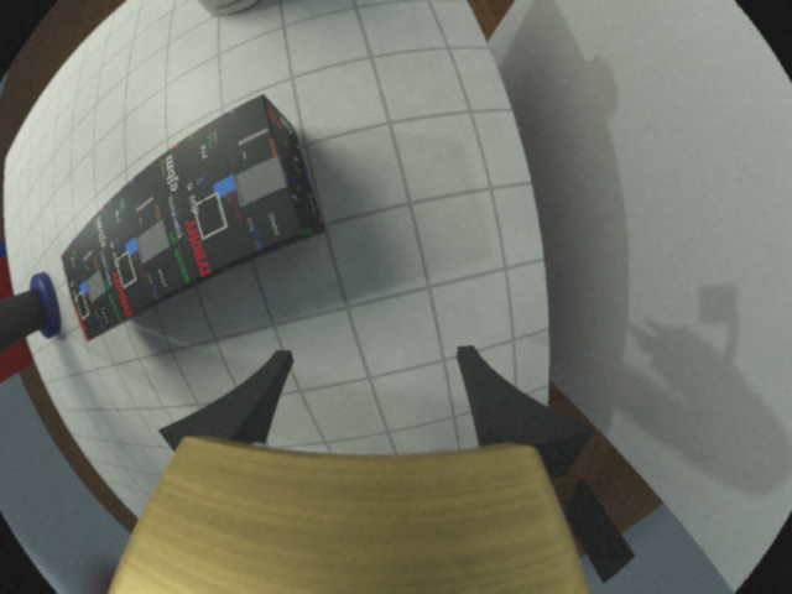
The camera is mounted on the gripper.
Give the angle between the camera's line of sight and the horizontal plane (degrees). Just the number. 75
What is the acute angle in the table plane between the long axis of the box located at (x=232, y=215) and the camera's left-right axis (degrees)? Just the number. 17
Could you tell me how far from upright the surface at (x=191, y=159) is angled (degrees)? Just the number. 90
